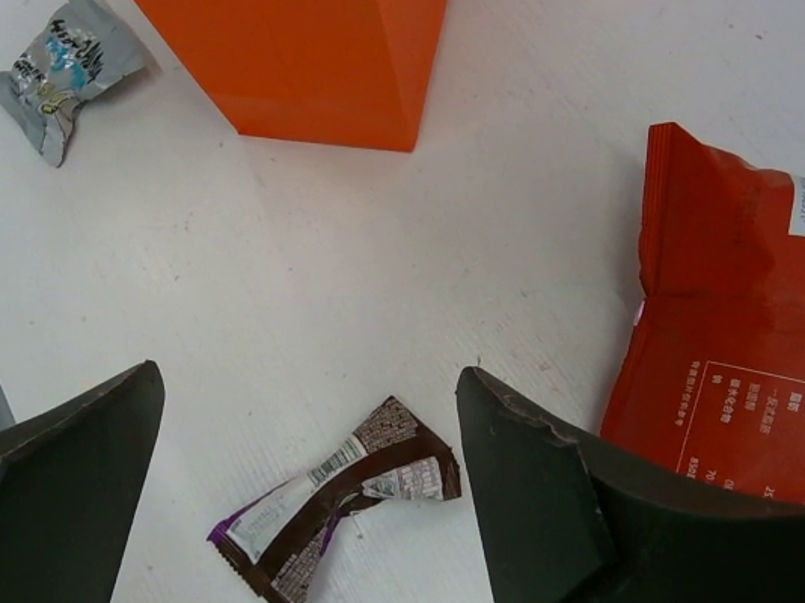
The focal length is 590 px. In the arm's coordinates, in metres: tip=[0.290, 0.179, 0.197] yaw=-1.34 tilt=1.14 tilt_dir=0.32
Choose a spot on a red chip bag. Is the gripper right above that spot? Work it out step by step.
Red chip bag: at (713, 397)
Spot straight below the gripper: (376, 421)
Error right in the image ~ 0.138 m
Error up in the image ~ 0.005 m
Image right, in the arm's axes = (cos(yaw), sin(yaw)) = (cos(-1.34), sin(-1.34)) = (0.229, -0.973)
Image up, in the arm's axes = (-sin(yaw), cos(yaw)) = (0.973, 0.229)
Move = error right * image right + error up * image up = 0.138 * (0.229, -0.973) + 0.005 * (0.973, 0.229) = (0.036, -0.133) m
Goal = tip + move = (0.290, 0.179) + (0.036, -0.133) = (0.326, 0.046) m
Length of the move = sqrt(0.036**2 + (-0.133)**2) = 0.138 m
Lined up (within 0.02 m)? 0.138 >= 0.02, so no
